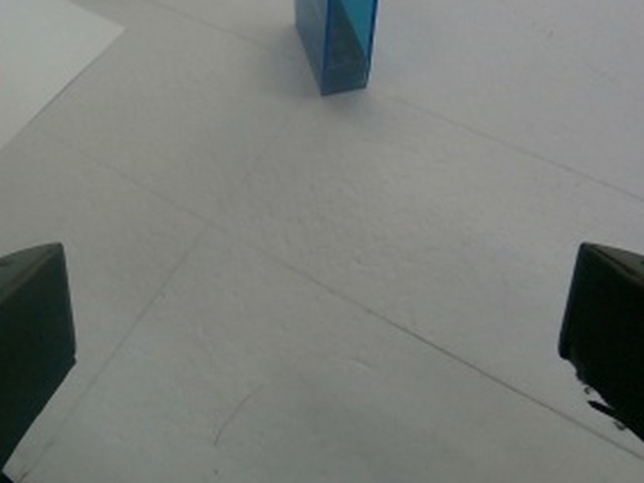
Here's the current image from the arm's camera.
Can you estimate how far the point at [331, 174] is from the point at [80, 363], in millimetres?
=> 117
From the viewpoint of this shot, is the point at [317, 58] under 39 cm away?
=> yep
